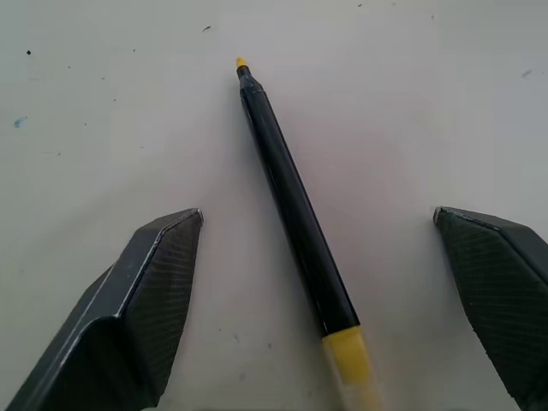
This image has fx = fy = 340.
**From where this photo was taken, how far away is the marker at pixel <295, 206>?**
10.1 centimeters

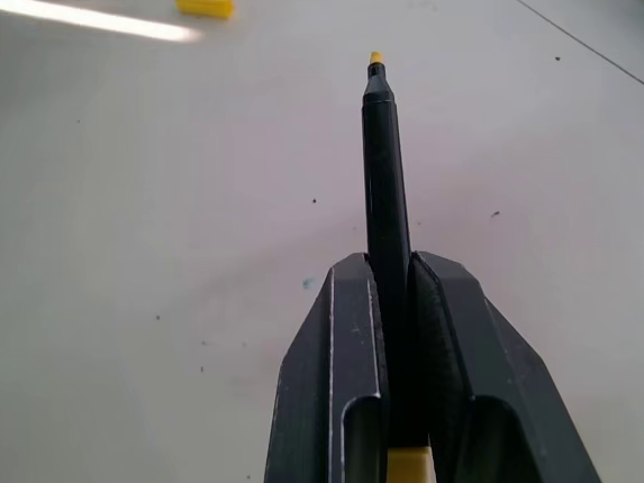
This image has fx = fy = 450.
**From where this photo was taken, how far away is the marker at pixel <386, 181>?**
10.3 centimeters

